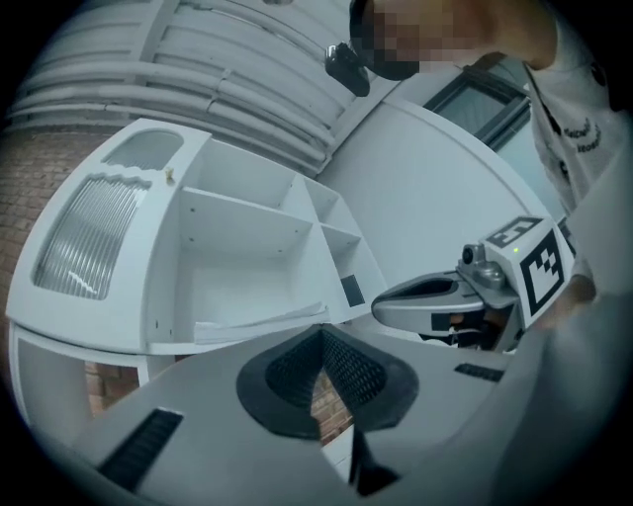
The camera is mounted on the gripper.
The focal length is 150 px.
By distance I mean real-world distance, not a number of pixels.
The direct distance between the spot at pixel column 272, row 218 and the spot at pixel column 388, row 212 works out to 32in.
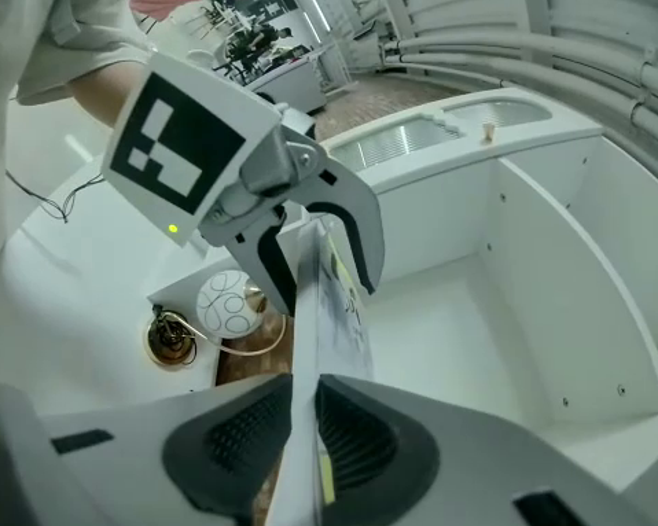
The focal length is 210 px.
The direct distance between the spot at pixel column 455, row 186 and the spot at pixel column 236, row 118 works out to 14in.
